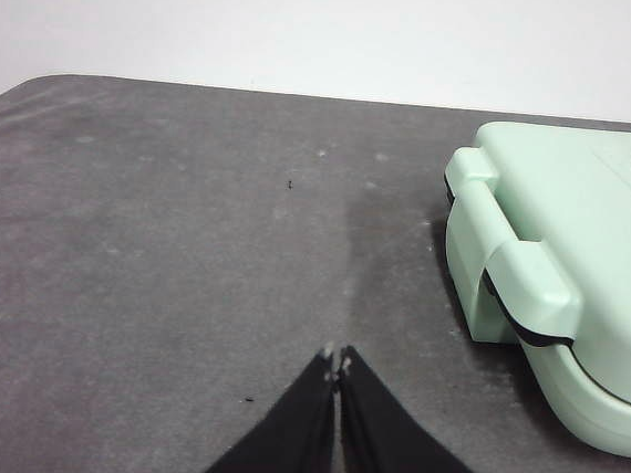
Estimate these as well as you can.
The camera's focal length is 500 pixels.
<question>Does the camera see the surface at (162, 67) from a shorter distance than the surface at (215, 472)?</question>
<answer>no</answer>
<question>For this image, determine the depth of the surface at (488, 32). A rough figure will do.</question>
<answer>roughly 65 cm</answer>
<question>Compute the depth of the surface at (334, 315) in camera coordinates. A rough figure will do.</question>
<answer>roughly 31 cm</answer>
